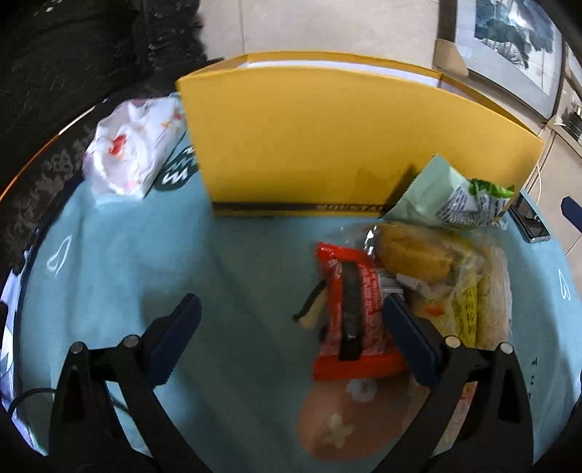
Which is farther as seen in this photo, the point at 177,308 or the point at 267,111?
the point at 267,111

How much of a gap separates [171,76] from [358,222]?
47.6 centimetres

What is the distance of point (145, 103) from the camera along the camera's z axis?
24.4cm

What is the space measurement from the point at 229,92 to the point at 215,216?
113 millimetres

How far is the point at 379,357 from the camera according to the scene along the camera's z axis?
96 millimetres

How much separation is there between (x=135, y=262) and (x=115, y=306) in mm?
45

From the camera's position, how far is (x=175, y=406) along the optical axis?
90 mm

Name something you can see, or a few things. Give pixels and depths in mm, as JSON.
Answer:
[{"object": "red snack packet", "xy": [349, 317], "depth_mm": 109}, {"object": "yellow box", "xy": [327, 146], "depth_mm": 134}, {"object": "blue tablecloth", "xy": [127, 255], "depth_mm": 164}]

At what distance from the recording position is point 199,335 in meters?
0.124

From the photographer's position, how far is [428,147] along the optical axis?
0.415 feet

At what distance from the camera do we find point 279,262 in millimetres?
161

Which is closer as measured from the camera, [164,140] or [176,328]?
[176,328]

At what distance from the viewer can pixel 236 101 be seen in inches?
4.41

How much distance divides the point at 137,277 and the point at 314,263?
144 mm

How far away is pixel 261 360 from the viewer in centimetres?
11.5

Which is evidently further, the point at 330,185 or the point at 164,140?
the point at 164,140

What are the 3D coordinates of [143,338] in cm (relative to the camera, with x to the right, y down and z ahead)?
(-5.6, 4.0, 6.4)

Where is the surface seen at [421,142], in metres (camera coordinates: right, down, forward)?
(0.089, -0.061, 0.125)
